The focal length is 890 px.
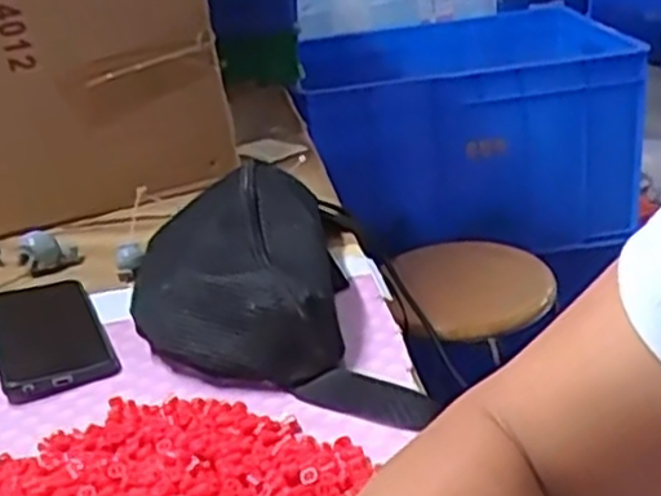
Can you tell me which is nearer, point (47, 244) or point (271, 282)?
point (271, 282)

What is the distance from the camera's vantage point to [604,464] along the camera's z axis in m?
0.288

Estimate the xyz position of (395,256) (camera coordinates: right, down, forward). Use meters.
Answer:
(0.108, 0.014, 1.464)

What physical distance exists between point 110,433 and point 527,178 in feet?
3.681

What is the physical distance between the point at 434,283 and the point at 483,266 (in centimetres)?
10.4

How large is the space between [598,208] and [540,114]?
21.1 centimetres

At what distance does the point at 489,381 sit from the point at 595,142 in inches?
52.95

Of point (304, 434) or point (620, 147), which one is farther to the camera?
point (620, 147)

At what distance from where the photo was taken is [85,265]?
2.842 feet

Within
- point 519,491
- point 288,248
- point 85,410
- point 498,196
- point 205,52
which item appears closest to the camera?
point 519,491

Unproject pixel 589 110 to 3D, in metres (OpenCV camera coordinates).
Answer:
(0.459, -0.244, 1.566)

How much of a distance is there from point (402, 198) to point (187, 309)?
0.807m

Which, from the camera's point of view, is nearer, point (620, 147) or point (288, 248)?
point (288, 248)

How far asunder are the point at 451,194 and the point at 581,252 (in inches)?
12.44

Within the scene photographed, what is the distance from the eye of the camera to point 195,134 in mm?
1047

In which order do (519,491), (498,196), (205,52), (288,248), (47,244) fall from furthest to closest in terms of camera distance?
(498,196)
(205,52)
(47,244)
(288,248)
(519,491)

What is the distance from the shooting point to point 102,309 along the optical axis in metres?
0.792

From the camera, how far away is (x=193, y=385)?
2.005 ft

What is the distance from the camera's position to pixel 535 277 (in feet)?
5.029

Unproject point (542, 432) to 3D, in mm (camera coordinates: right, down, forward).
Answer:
(71, 62, 297)

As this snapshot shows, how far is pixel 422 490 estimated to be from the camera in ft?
0.938

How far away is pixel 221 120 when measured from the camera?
1.053m

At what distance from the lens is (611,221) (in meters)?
1.636
